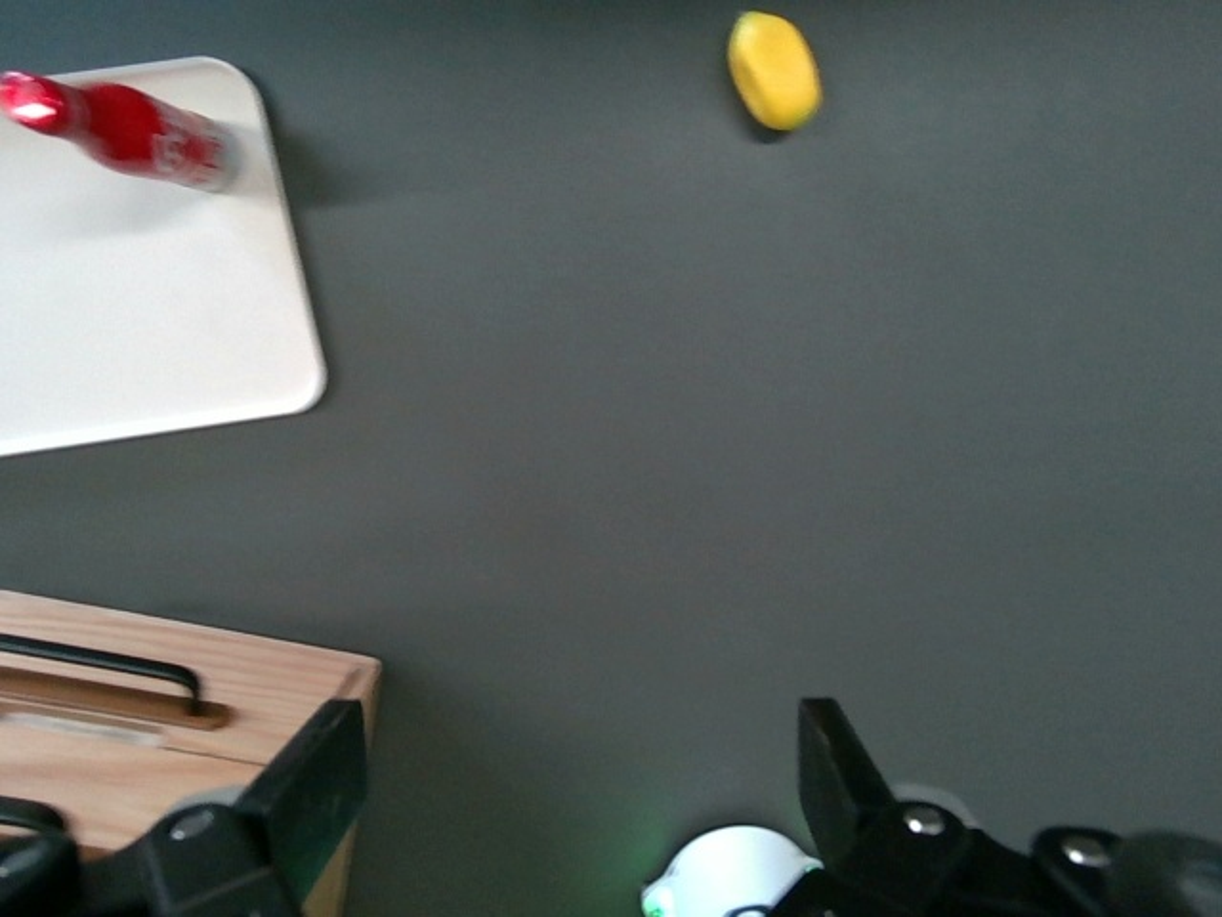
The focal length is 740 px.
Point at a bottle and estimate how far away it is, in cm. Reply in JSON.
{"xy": [125, 128], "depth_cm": 44.4}
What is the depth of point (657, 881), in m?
0.709
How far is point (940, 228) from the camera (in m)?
0.582
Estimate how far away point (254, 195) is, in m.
0.557
